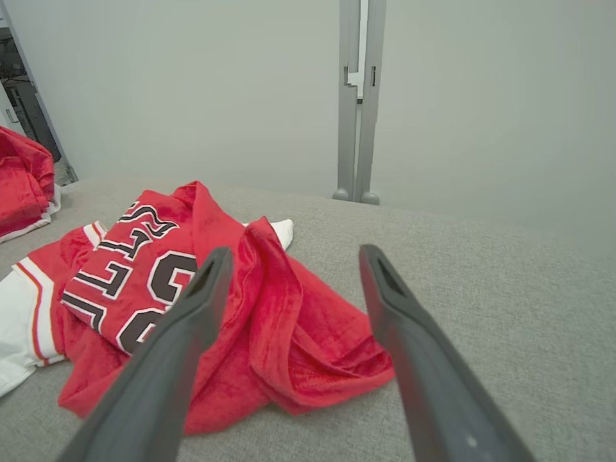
Query: Estimate, in the real 3D scene, the distance from the red cloth at (284, 334) to the surface at (49, 56).
Result: About 115 centimeters
Query: Let me know how far beyond the red cloth at (284, 334) the surface at (49, 56) sits along the viewing direction.
Result: About 67 centimeters
Query: Checking: how far is the surface at (303, 234) from my camera right now?
Result: About 35 centimeters
